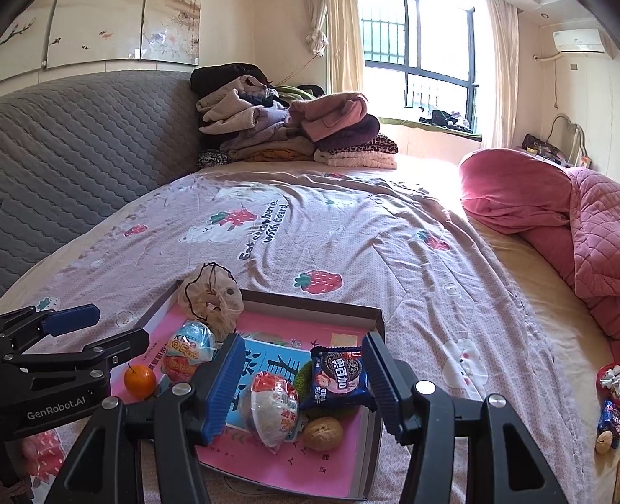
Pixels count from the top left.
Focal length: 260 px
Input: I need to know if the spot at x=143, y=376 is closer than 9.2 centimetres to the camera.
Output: No.
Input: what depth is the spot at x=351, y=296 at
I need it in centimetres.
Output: About 37.2 centimetres.
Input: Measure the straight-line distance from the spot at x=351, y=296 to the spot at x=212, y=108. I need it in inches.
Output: About 48.2 inches.
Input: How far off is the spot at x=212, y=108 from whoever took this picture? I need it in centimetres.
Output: About 110.4 centimetres.
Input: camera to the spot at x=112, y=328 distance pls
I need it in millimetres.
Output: About 283 millimetres.
